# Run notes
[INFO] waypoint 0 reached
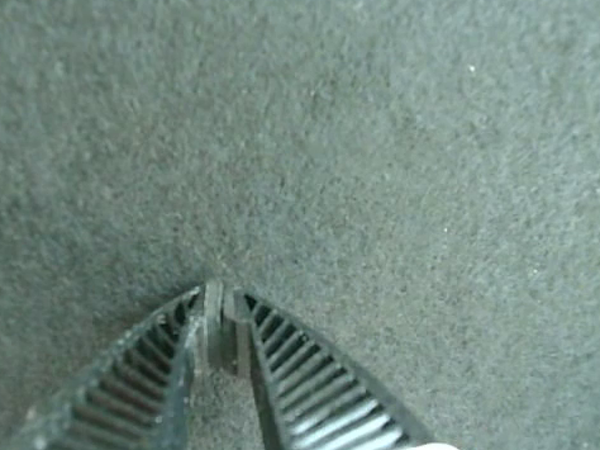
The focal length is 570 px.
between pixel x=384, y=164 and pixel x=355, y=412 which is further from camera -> Pixel x=384, y=164 is the more distant one.
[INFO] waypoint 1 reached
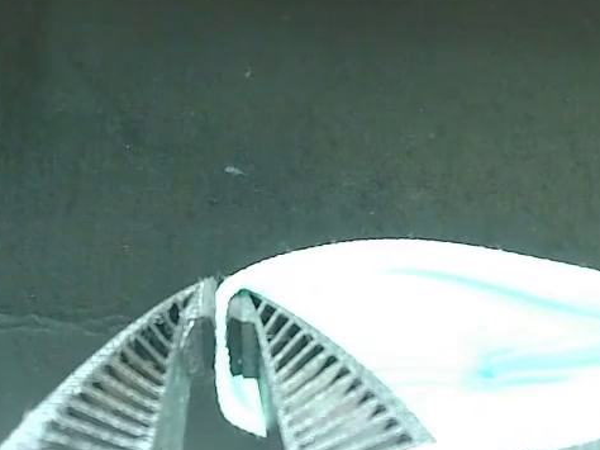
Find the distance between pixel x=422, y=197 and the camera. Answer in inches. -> Looks like 12.7 in.
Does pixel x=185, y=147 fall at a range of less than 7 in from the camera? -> no
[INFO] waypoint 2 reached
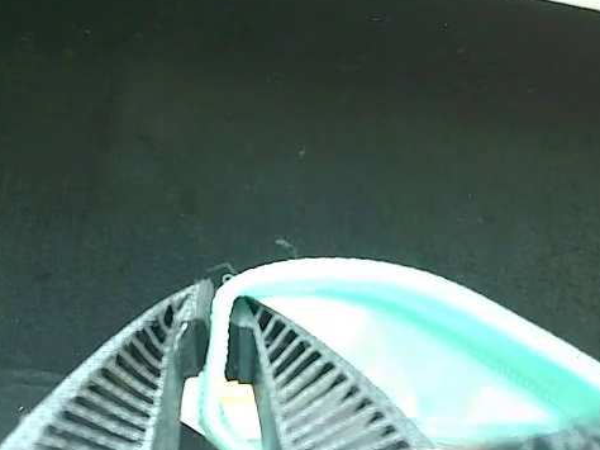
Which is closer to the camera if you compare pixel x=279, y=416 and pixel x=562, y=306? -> I'd say pixel x=279, y=416.
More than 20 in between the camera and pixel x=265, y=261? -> no
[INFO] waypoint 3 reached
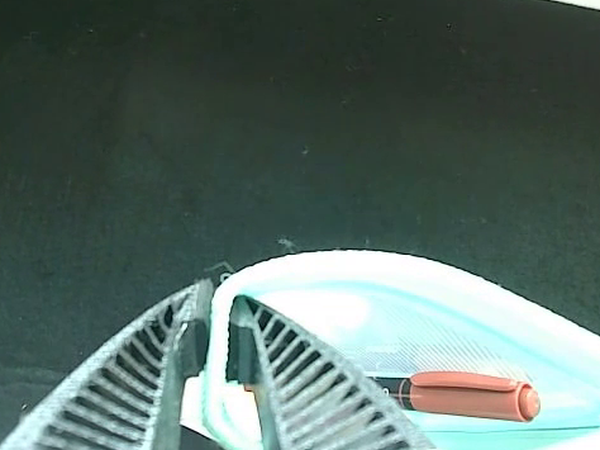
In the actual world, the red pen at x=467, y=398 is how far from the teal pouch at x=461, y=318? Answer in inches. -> Around 1.0 in.
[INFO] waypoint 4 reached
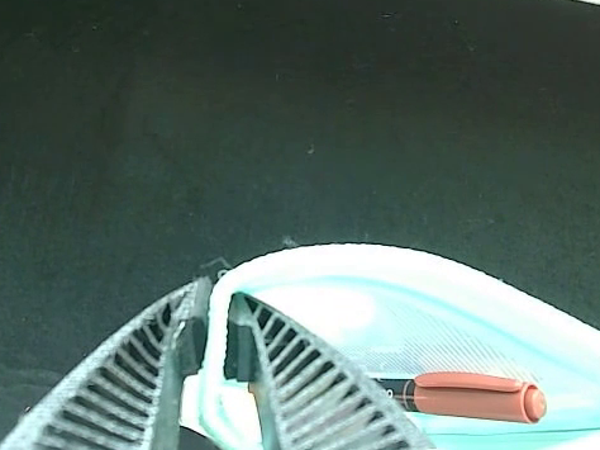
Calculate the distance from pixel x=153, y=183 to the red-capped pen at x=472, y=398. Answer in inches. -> 7.1 in
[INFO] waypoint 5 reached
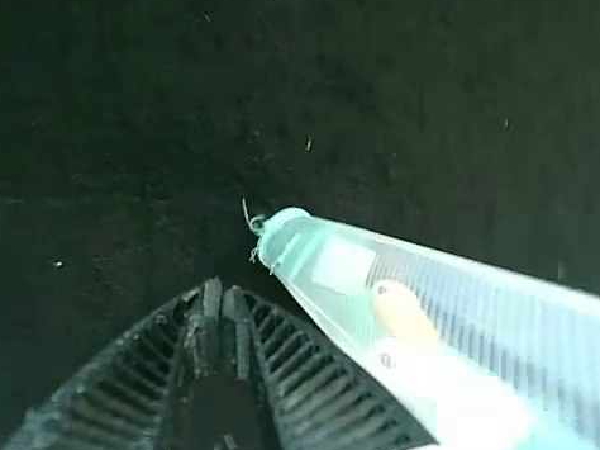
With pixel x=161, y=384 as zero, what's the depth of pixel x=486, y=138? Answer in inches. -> By about 5.1 in.
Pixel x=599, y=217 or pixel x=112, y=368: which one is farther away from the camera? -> Pixel x=599, y=217 is the more distant one.
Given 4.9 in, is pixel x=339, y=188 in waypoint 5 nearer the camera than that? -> no
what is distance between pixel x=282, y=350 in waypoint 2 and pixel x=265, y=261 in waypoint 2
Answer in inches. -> Straight line: 6.9 in.
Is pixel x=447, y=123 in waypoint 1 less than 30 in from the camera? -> yes
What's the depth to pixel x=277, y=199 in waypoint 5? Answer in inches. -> About 9.2 in from the camera.
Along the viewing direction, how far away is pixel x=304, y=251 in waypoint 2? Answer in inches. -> Somewhere near 11.2 in.
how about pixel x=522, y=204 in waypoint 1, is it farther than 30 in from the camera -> no
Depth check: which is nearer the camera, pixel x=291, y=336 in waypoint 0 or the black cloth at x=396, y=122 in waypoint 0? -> The closer one is pixel x=291, y=336 in waypoint 0.
